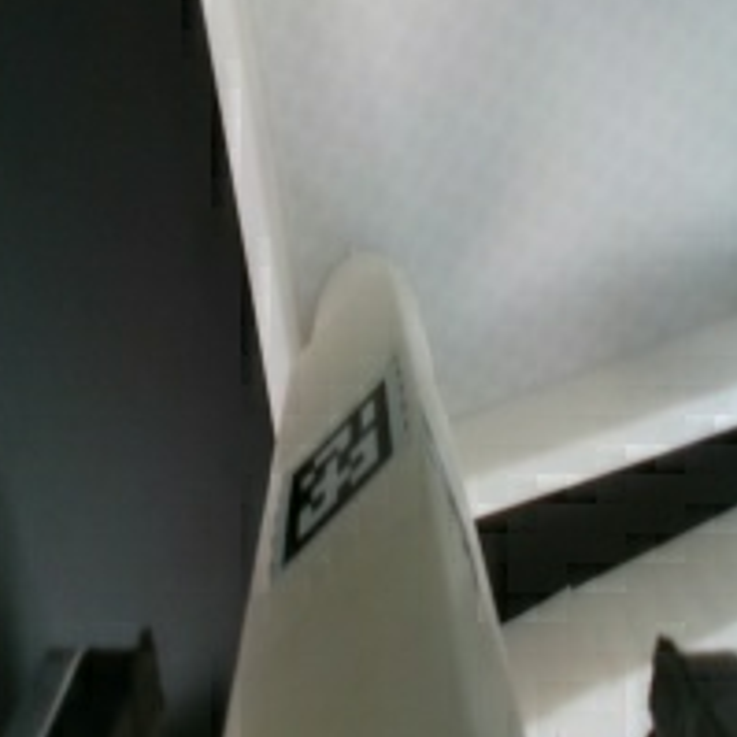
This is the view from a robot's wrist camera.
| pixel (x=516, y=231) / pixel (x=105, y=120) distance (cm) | 11.9 |
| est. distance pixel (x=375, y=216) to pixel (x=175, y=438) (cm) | 7.4 |
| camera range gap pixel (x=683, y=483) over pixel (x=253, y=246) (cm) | 4.5 |
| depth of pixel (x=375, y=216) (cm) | 17.1 |
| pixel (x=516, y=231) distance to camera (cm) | 17.3 |
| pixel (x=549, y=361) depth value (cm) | 18.0 |
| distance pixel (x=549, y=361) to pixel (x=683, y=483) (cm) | 5.2 |
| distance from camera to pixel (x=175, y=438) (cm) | 18.3 |
